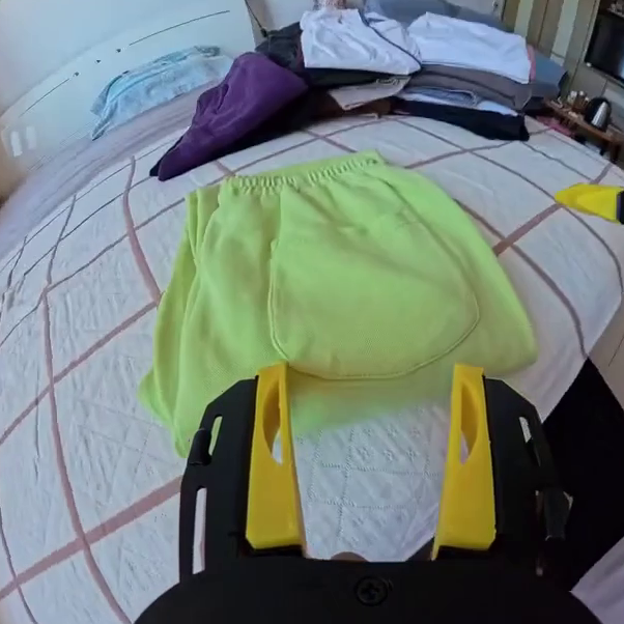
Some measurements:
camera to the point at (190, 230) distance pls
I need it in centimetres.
roughly 32.8 centimetres
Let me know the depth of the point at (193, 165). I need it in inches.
roughly 20.2 inches
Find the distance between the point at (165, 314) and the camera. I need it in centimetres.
roughly 25.7 centimetres
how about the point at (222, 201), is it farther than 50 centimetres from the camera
no
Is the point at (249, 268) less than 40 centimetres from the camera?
yes
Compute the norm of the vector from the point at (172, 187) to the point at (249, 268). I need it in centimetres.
roughly 36.9 centimetres
